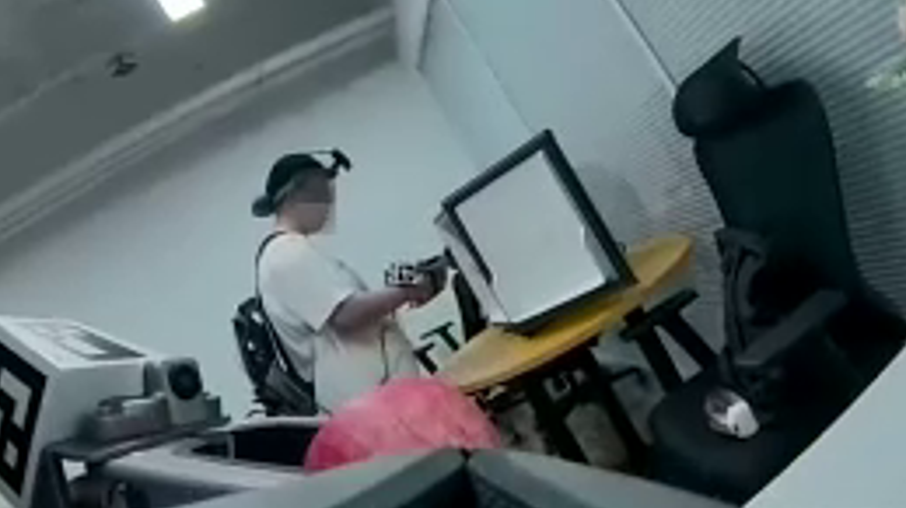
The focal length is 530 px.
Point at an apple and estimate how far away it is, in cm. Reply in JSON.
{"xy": [400, 422], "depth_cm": 16.1}
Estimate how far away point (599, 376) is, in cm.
202.8
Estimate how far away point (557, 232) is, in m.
1.406
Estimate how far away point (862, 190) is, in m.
1.096
